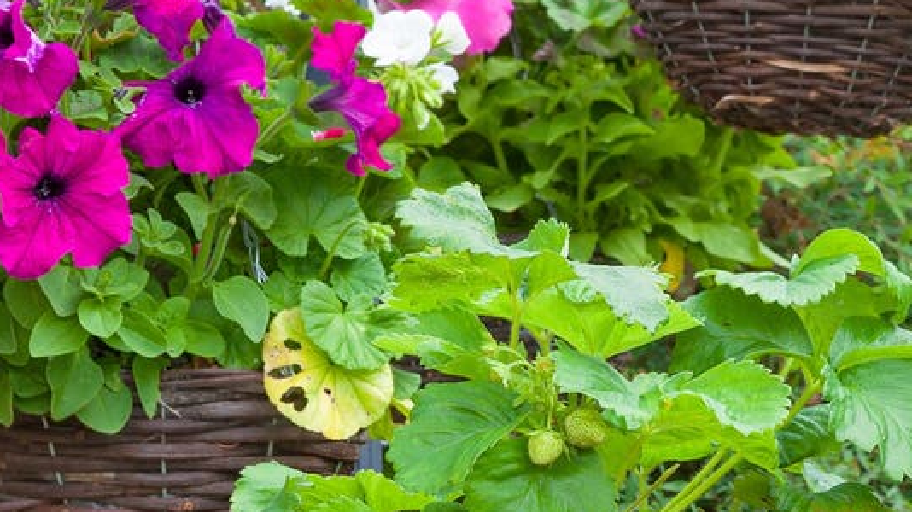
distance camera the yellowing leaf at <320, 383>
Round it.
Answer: Approx. 6 ft.
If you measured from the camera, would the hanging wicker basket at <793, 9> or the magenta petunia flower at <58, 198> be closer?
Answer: The magenta petunia flower.
